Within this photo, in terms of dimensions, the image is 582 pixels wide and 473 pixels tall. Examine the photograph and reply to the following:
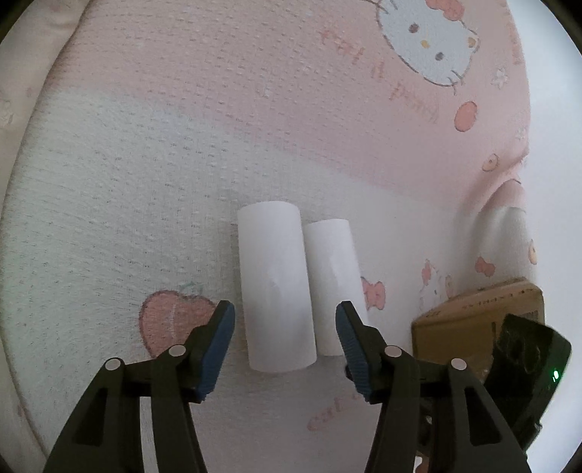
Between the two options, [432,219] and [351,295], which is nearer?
[351,295]

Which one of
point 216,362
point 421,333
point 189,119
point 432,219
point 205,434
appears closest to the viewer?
point 216,362

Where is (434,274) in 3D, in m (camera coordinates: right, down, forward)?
(0.252, 0.064, 0.352)

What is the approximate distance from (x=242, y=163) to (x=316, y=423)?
0.215m

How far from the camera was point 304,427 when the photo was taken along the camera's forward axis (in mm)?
138

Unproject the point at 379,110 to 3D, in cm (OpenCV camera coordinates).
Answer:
(9.4, -13.6, 21.2)

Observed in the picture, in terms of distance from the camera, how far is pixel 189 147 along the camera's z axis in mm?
141

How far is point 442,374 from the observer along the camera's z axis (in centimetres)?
6.0

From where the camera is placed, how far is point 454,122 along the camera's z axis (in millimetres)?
253

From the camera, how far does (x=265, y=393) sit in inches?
5.15

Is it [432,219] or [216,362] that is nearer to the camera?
[216,362]

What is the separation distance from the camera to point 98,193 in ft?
0.331

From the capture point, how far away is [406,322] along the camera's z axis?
10.21 inches

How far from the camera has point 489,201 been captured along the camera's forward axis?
0.368 meters

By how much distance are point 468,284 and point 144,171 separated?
1.884 feet

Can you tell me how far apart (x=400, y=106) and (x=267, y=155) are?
17.1cm

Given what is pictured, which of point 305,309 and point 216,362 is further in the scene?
point 305,309

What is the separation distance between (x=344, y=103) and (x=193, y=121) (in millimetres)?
138

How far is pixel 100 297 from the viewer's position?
0.296 ft

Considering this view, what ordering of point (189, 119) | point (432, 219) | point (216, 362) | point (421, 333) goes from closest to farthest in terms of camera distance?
point (216, 362)
point (189, 119)
point (421, 333)
point (432, 219)

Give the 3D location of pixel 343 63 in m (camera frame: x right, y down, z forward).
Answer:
(0.048, -0.159, 0.167)

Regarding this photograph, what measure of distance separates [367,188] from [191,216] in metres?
0.197

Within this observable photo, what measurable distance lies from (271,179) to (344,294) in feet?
0.333
